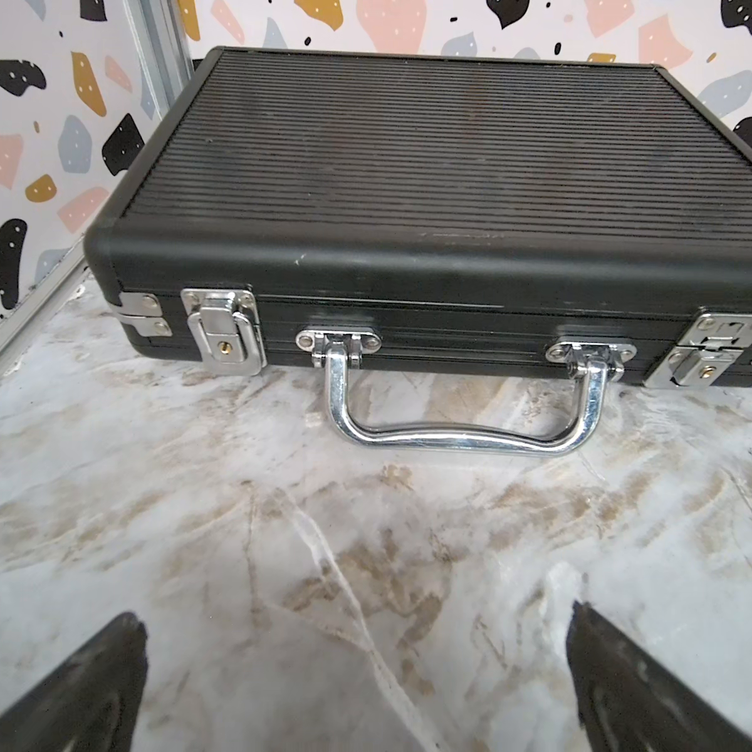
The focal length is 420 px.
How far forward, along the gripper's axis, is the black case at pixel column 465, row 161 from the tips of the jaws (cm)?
The black case at pixel column 465, row 161 is 15.3 centimetres ahead.
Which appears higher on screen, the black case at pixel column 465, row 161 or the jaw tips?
In the shot, the black case at pixel column 465, row 161 appears higher than the jaw tips.
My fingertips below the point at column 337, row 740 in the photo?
No.
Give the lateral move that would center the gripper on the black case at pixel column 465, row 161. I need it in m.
Something like 0.050 metres to the right.
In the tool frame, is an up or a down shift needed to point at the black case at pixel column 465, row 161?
Move the gripper up.
